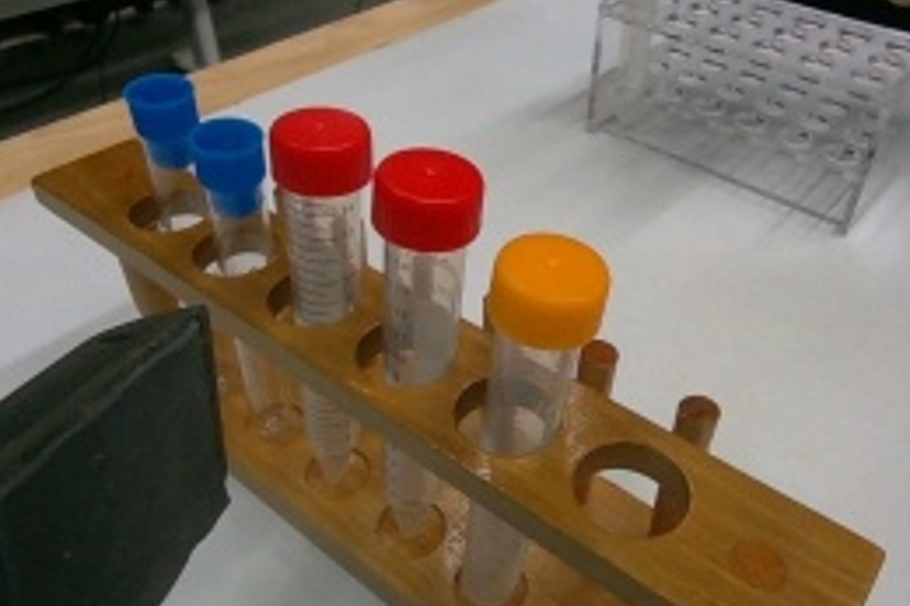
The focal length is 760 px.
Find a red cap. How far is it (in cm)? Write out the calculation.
Location: (425, 183)
Edge pixels: (376, 199), (481, 199)
Apparent size = 481 - 376 = 105 px
Actual size ~ 2.0 cm
Distance = focal length * actual size / apparent size = 760 * 2.0 / 105 = 14.5 cm
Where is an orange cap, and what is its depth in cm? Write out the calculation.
Location: (551, 274)
Edge pixels: (491, 292), (607, 292)
Apparent size = 607 - 491 = 116 px
Actual size ~ 2.0 cm
Distance = focal length * actual size / apparent size = 760 * 2.0 / 116 = 13.1 cm
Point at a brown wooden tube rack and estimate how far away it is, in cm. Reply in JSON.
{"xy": [719, 569], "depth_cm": 13.5}
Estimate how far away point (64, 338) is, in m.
0.293
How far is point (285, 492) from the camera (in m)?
0.227
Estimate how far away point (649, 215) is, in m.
0.372
